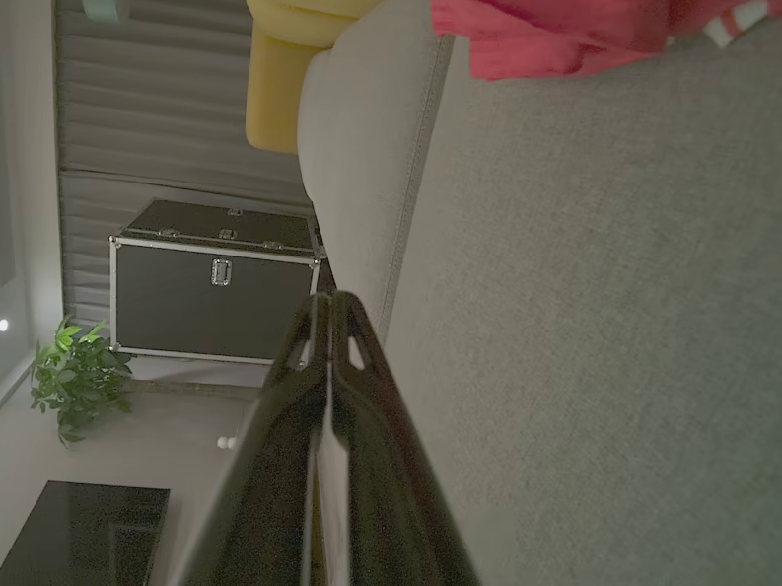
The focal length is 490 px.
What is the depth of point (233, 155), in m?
3.642
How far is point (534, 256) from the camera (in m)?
0.214
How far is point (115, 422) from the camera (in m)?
3.456
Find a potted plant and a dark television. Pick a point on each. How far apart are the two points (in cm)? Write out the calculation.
Potted plant: pixel (82, 372), depth ~ 328.2 cm
Dark television: pixel (86, 540), depth ~ 249.5 cm
Difference across the image ~ 82.0 cm
Depth difference = 328.2 - 249.5 = 78.7 cm
Straight-line distance = sqrt(difference across the image**2 + depth difference**2) = sqrt(82.0**2 + 78.7**2) = 113.7 cm
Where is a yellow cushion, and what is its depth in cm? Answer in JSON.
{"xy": [279, 59], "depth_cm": 260.5}
